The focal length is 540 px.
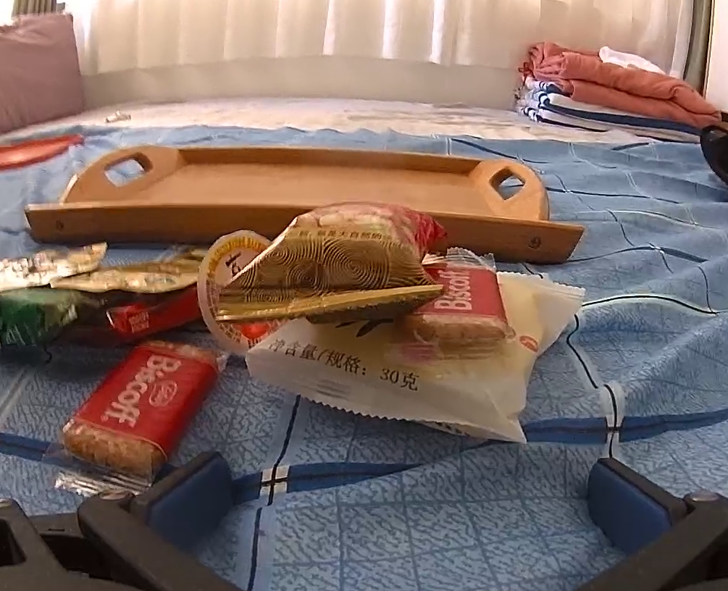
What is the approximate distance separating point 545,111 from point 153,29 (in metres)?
1.307

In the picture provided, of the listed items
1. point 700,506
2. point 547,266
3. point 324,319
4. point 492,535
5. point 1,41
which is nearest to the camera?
point 700,506

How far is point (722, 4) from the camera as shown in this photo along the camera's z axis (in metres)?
1.220

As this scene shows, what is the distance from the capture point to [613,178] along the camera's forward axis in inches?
22.75

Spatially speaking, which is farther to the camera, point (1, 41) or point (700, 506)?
point (1, 41)

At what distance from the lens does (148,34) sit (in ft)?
5.267

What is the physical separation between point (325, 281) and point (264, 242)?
2.18 inches

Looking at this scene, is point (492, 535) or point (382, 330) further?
point (382, 330)

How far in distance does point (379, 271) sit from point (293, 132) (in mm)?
733

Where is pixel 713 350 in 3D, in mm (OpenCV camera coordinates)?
(146, 21, 192)

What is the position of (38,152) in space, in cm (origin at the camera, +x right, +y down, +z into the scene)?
(-51.1, -23.0, 71.5)

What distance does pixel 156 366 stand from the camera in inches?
6.89

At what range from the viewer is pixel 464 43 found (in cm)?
157.8

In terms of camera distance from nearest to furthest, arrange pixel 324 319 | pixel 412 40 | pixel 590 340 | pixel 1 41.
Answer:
pixel 324 319 < pixel 590 340 < pixel 1 41 < pixel 412 40

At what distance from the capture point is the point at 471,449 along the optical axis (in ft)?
0.477

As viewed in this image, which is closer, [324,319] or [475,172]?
[324,319]

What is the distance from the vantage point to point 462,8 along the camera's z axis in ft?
5.030

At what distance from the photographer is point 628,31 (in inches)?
61.43

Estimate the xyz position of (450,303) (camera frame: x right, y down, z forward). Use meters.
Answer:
(0.028, 0.003, 0.173)

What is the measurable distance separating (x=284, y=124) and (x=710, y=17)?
1.419m

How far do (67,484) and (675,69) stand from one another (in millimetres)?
2049

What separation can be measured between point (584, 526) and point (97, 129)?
0.996 m

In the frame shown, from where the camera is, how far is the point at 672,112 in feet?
4.127
